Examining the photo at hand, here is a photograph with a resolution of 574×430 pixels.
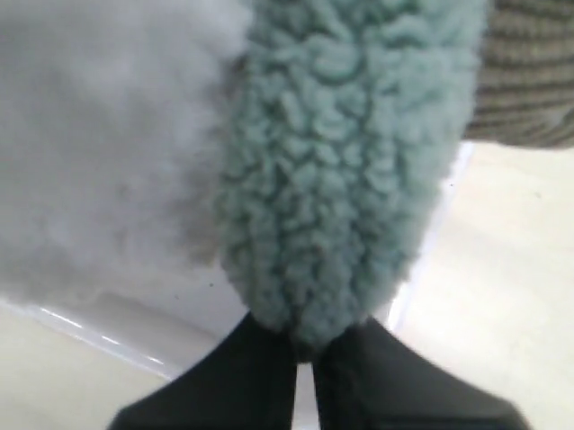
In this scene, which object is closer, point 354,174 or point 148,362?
point 354,174

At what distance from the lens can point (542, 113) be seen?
0.220 feet

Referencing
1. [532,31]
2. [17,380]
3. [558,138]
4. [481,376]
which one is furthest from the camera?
[481,376]

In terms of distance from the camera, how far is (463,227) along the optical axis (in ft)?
0.601

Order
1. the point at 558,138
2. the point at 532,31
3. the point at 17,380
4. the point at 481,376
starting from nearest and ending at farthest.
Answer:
the point at 532,31 < the point at 558,138 < the point at 17,380 < the point at 481,376

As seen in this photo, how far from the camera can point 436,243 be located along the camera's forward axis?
18.1cm

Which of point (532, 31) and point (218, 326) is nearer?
point (532, 31)

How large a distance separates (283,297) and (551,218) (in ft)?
0.510

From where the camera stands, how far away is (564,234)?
7.43 inches

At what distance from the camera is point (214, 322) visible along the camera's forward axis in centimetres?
16.7

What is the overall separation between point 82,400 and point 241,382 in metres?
0.123

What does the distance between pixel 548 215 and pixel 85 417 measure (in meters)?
0.196

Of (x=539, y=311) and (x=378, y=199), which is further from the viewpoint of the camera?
(x=539, y=311)

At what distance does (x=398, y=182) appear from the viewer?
7.0 cm

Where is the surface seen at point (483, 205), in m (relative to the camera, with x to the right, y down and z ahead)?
(0.081, -0.004, 0.185)

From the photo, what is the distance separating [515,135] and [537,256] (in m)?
0.134

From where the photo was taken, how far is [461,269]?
0.182m

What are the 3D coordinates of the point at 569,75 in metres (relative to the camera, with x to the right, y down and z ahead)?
(0.038, -0.019, 0.060)

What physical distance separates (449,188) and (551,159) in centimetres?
4.8

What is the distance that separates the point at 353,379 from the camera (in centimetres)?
6.5

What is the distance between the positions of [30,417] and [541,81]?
7.11 inches

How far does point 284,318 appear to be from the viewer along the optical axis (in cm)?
8.6

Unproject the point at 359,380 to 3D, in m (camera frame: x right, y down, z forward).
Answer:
(0.010, 0.024, 0.064)
